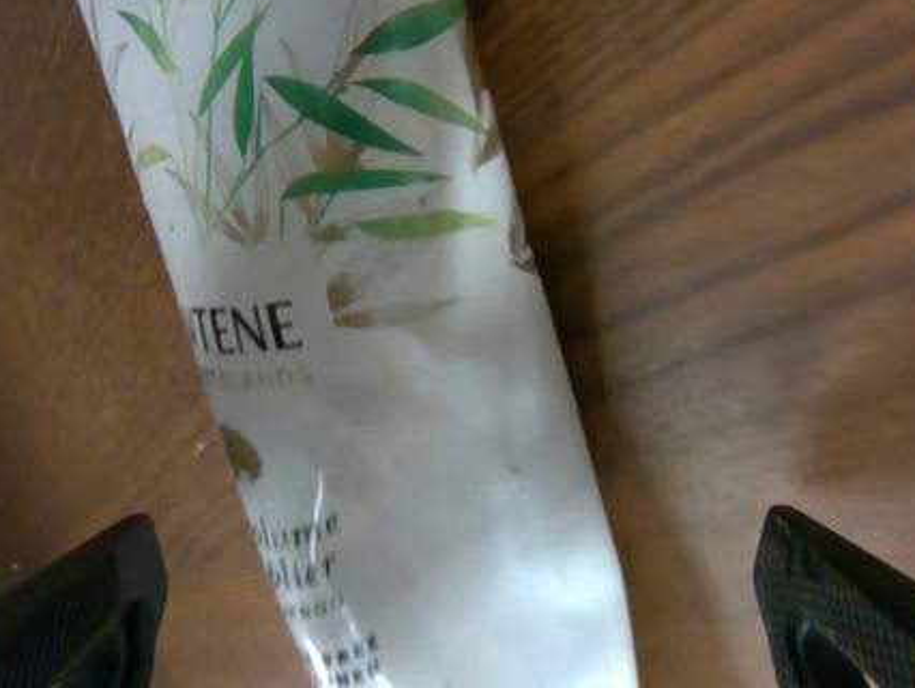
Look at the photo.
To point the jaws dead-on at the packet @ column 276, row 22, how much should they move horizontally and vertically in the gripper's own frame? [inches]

left 0.8 / up 2.6

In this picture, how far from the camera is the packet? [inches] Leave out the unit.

3.1

